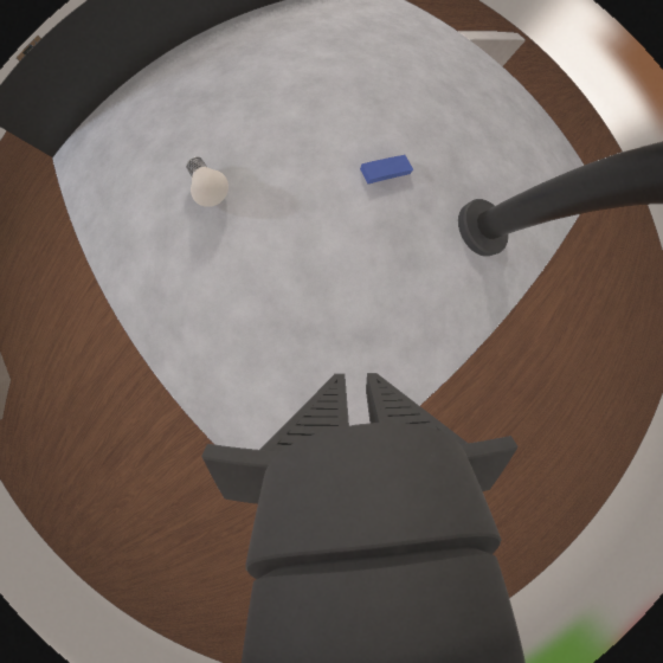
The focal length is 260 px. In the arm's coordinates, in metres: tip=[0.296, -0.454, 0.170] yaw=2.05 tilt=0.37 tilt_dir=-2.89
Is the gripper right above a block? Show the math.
Block: at (386, 168)
Going straight down, the gripper lands at: (326, 337)
Error right in the image ≈ 0.081 m
Error up in the image ≈ 0.235 m
Image right, in the arm's axes = (cos(yaw), sin(yaw)) = (cos(2.05), sin(2.05)) = (-0.461, 0.887)
Image up, in the arm's axes = (-sin(yaw), cos(yaw)) = (-0.887, -0.461)
Move = error right × image right + error up × image up = 0.081 × (-0.461, 0.887) + 0.235 × (-0.887, -0.461) = (-0.246, -0.036) m
Target = tip + move = (0.296, -0.454) + (-0.246, -0.036) = (0.050, -0.490) m
Distance to move = √((-0.246)² + (-0.036)²) = 0.249 m
Lined up (within 0.02 m)? 0.249 ≥ 0.02, so no
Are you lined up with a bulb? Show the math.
Bulb: at (206, 184)
Going straight down, the gripper lands at: (326, 337)
Error right in the image ≈ -0.151 m
Error up in the image ≈ 0.192 m
Image right, in the arm's axes = (cos(yaw), sin(yaw)) = (cos(2.05), sin(2.05)) = (-0.461, 0.887)
Image up, in the arm's axes = (-sin(yaw), cos(yaw)) = (-0.887, -0.461)
Move = error right × image right + error up × image up = -0.151 × (-0.461, 0.887) + 0.192 × (-0.887, -0.461) = (-0.101, -0.222) m
Target = tip + move = (0.296, -0.454) + (-0.101, -0.222) = (0.195, -0.676) m
Distance to move = √((-0.101)² + (-0.222)²) = 0.244 m
Lined up (within 0.02 m)? 0.244 ≥ 0.02, so no
